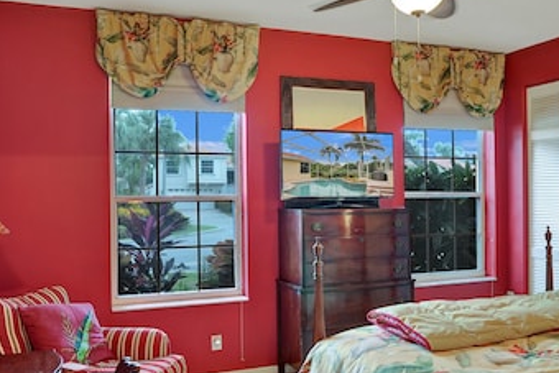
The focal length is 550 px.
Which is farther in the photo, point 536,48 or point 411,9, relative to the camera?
point 536,48

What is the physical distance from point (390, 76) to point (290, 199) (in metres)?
1.38

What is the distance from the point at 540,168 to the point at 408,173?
1.10 m

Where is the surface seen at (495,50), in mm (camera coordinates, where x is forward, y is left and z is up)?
(4771, -1887, 1186)

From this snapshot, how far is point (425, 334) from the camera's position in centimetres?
214

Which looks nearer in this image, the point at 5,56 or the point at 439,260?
the point at 5,56

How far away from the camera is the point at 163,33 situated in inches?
147

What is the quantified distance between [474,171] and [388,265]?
1.63 meters

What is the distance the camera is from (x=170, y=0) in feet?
11.5

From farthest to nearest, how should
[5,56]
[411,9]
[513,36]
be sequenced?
[513,36] → [5,56] → [411,9]

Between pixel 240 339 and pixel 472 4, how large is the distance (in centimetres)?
283

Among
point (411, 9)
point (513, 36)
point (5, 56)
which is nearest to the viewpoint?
point (411, 9)

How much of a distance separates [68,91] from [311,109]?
1752 millimetres

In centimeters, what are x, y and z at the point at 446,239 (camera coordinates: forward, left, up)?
(488, -150, -48)

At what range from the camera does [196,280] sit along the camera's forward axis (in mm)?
4046

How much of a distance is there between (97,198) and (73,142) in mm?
402

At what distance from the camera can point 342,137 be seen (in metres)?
4.14

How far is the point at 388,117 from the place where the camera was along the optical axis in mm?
4536

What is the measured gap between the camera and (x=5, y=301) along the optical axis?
116 inches

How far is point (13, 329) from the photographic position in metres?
2.78

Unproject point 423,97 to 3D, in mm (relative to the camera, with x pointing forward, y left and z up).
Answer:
(4568, -1204, 738)

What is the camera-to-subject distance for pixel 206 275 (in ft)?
13.4

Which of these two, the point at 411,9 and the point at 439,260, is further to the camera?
the point at 439,260
